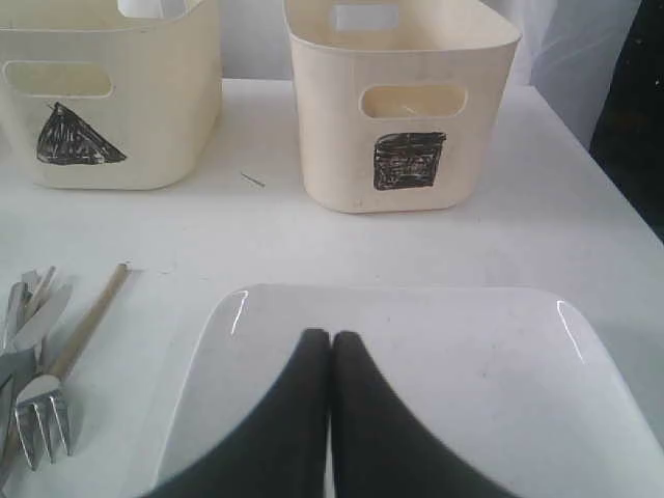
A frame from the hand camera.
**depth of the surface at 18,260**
About 16.2in

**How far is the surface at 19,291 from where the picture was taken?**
About 14.0in

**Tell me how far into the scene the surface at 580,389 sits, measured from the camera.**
About 12.2in

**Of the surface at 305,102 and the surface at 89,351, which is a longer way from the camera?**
The surface at 305,102

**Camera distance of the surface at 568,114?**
About 31.4in

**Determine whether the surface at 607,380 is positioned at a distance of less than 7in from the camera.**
No

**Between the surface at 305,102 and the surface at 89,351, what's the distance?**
About 9.4in

